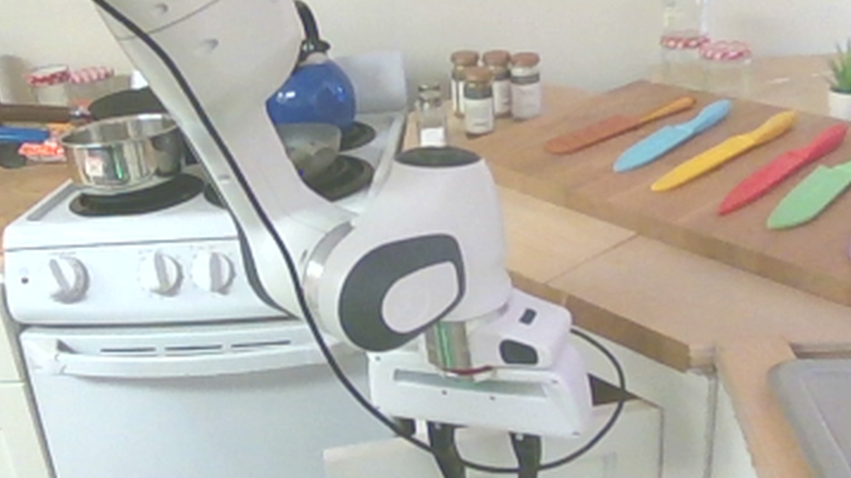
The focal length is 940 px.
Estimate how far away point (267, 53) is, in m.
0.564
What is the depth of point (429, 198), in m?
0.704
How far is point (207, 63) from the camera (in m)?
0.551
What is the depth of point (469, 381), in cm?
80.9
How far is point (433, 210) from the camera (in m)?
0.705
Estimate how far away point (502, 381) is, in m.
0.793
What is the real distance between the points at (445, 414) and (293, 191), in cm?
24.8
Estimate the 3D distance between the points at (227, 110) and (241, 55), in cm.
4.4
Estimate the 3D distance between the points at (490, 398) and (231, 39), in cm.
40.4
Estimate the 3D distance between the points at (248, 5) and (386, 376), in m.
0.407
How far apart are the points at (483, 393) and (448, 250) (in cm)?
17.2
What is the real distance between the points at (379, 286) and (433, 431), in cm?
24.7
